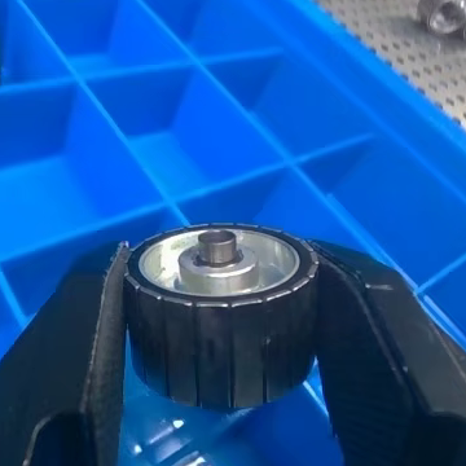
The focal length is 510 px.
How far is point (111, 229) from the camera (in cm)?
13.6
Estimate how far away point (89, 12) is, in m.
0.22
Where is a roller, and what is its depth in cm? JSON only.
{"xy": [219, 312], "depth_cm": 7.5}
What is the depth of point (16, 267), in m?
0.12
